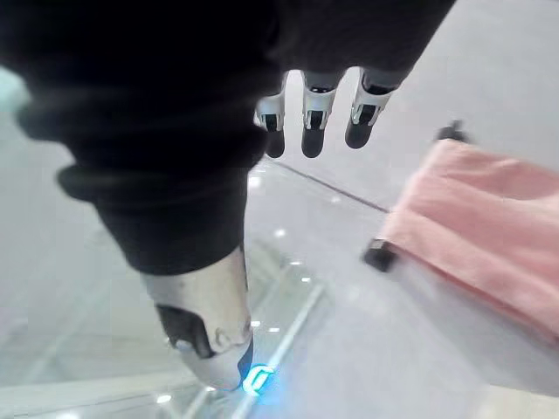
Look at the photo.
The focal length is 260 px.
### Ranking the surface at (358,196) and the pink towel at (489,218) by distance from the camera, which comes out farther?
surface at (358,196)

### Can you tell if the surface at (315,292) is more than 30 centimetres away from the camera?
Yes.

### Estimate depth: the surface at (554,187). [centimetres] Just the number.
44.9

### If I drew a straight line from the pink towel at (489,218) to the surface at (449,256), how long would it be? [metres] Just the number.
0.104

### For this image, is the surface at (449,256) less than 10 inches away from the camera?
No.

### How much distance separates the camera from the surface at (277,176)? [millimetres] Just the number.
694

